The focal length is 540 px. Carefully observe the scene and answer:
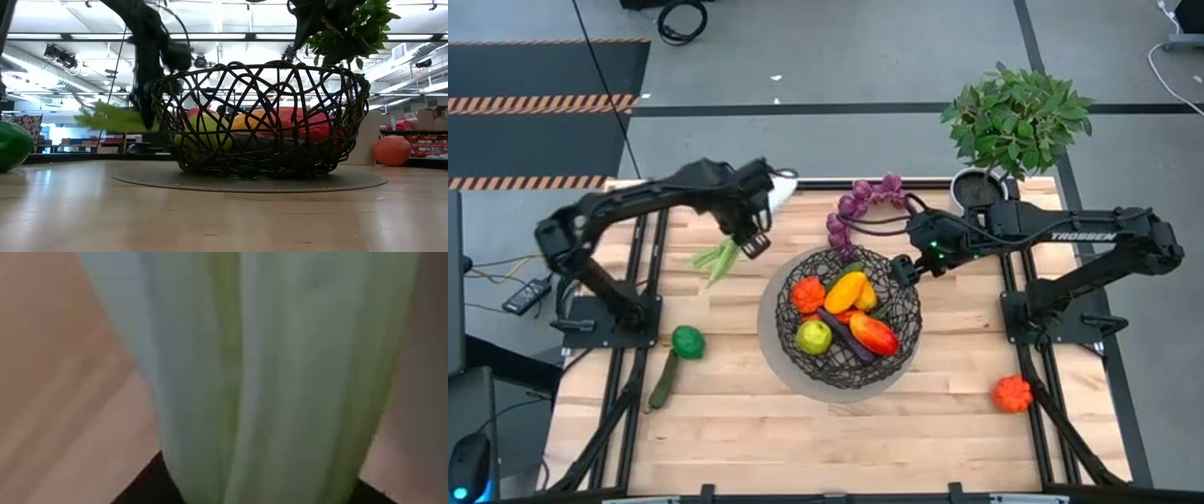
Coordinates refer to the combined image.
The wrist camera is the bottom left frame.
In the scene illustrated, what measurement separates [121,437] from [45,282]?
7.3 cm

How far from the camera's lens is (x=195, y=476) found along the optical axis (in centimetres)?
8.1

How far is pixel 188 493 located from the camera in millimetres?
77

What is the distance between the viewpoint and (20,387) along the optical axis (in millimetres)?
225

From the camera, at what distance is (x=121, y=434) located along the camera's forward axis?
0.23m

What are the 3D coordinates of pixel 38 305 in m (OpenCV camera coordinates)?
(-0.077, -0.030, 0.219)

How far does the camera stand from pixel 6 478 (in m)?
0.23

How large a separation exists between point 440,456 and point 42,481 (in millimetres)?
178

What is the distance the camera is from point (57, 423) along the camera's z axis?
0.23m

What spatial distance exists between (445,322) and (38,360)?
0.573ft

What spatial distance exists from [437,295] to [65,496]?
0.18 m

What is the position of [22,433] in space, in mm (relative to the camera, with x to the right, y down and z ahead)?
(-88, 24, 229)

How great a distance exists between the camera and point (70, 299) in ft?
0.72

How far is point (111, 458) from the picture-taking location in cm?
23.5

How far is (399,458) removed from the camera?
24.6 cm

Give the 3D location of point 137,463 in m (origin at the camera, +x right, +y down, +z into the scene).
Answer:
(-0.039, 0.038, 0.236)
